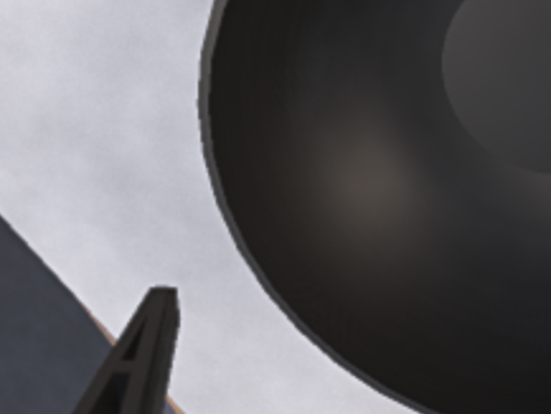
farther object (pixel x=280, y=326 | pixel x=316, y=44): pixel x=280, y=326
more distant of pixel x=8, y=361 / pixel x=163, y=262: pixel x=8, y=361
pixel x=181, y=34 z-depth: 30.7 cm
